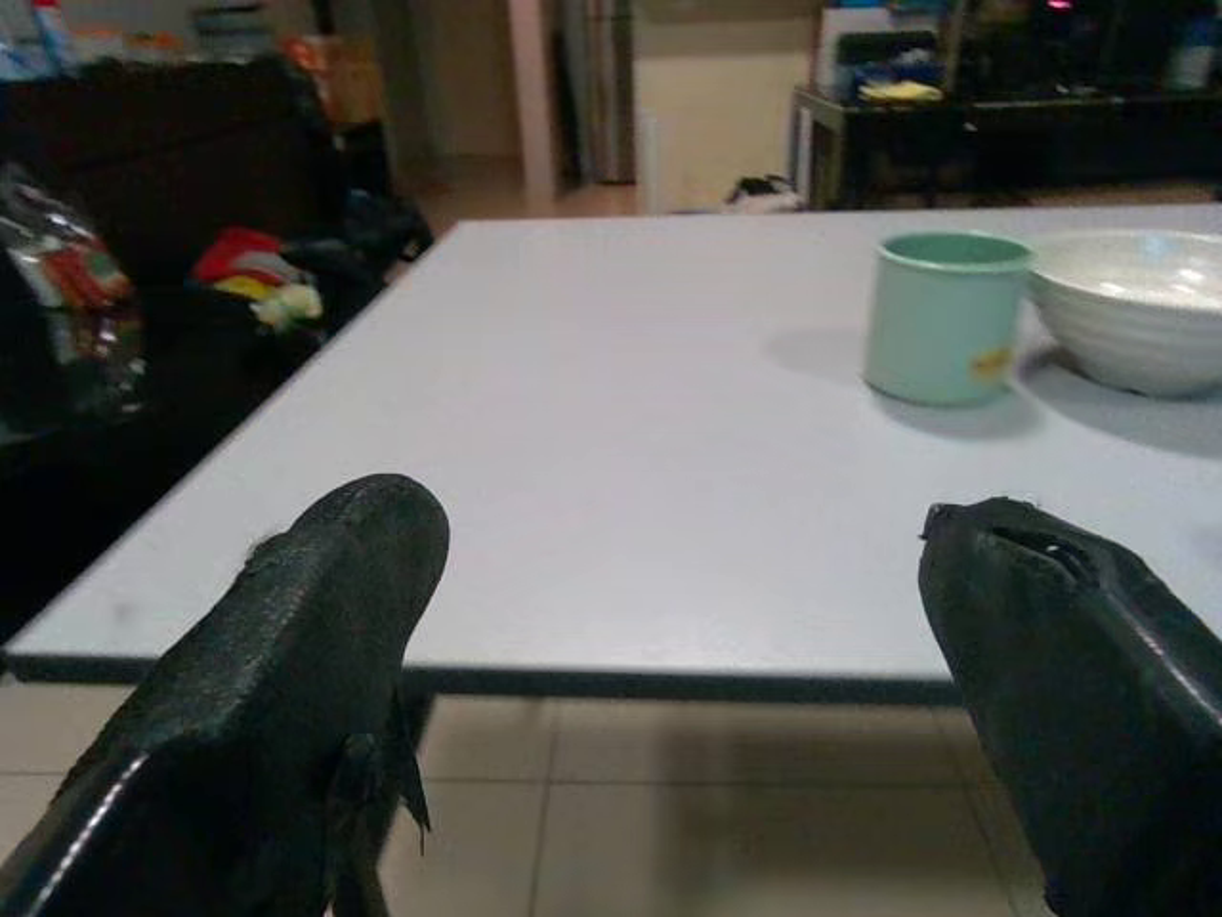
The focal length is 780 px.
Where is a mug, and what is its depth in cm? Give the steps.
Location: (946, 318)
Edges: (871, 308), (1017, 327)
Size in the image = √((1017 − 871)² + (327 − 308)²) = 147 px
Actual size ≈ 7.5 cm
Depth = focal length × actual size / size in the image = 780 × 7.5 / 147 = 39.8 cm
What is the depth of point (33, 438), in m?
0.983
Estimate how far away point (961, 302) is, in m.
0.388
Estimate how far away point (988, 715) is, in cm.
8.2
